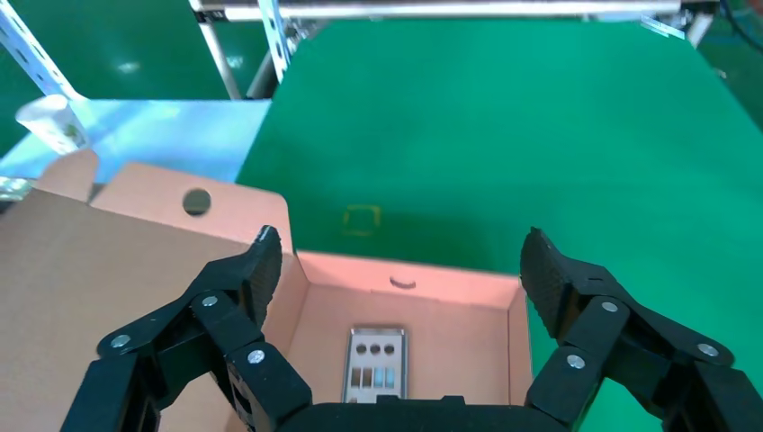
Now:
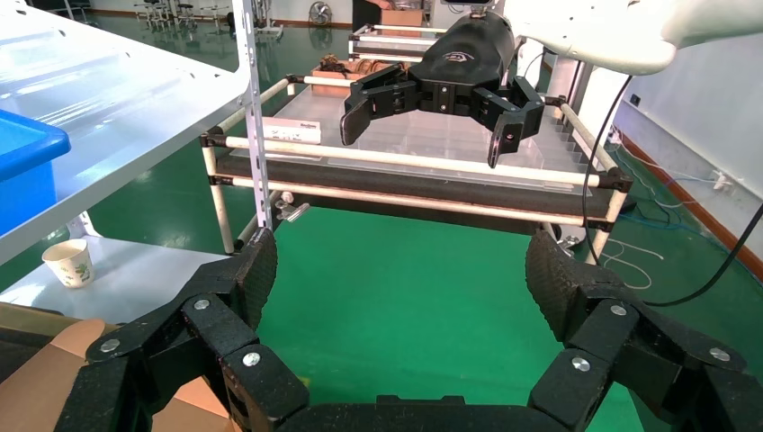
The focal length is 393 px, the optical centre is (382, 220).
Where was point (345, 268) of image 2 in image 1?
[393, 85]
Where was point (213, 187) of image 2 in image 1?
[203, 27]
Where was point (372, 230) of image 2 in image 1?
[417, 40]
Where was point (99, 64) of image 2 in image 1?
out of view
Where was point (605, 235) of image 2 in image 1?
[706, 22]
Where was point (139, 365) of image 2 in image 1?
on the gripper
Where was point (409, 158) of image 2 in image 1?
out of view
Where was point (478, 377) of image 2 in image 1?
[593, 189]
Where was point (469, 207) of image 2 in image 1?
[532, 5]
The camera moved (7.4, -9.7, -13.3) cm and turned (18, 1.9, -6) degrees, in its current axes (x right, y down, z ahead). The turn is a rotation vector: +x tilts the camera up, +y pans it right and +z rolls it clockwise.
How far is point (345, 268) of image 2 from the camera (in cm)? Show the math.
In image 1: (393, 85)
Lens distortion: small
Corrected for the turn = (393, 85) rotated by (-18, -1.9, 6) degrees = (387, 214)
Disparity in y = 214 - 268 = -54 px
Pixels from centre = 214 - 220 = -6 px
Depth = (focal length × move down - pixels from centre × move ahead) / disparity = (393 × (-9.7) - (-6) × (-13.3)) / (-54) = (-3812.1 - 79.8) / (-54) = -3891.9 / (-54) = 72.1 cm
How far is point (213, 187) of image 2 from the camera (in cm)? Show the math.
In image 1: (203, 27)
Lens distortion: small
Corrected for the turn = (203, 27) rotated by (-18, -1.9, 6) degrees = (219, 146)
Disparity in y = 146 - 187 = -41 px
Pixels from centre = 146 - 220 = -74 px
Depth = (focal length × move down - pixels from centre × move ahead) / disparity = (393 × (-9.7) - (-74) × (-13.3)) / (-41) = (-3812.1 - 984.2) / (-41) = -4796.3 / (-41) = 117.0 cm
